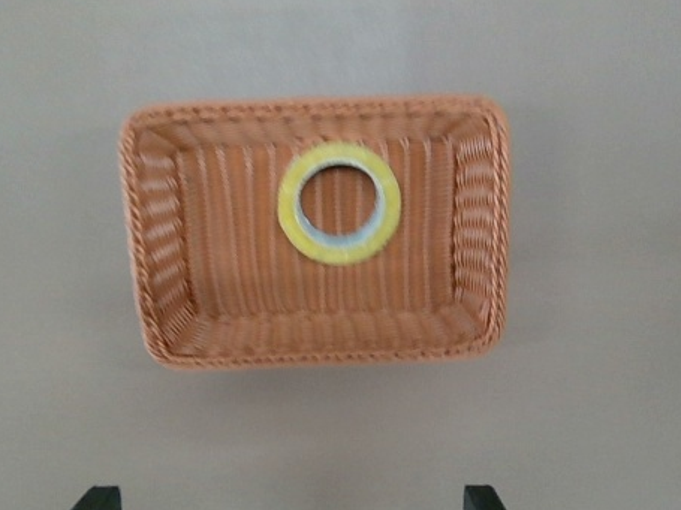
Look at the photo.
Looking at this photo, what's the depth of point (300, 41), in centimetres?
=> The distance between the lens and point (300, 41) is 55.6 centimetres.
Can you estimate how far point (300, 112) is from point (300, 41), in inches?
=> The actual distance between point (300, 41) and point (300, 112) is close to 3.7 inches.
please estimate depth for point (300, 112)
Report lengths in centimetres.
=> Looking through the camera, point (300, 112) is about 50.6 centimetres away.
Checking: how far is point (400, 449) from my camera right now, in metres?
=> The z-distance from the camera to point (400, 449) is 0.642 metres.
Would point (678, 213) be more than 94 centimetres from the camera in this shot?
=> No.
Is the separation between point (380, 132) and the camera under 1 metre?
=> Yes.
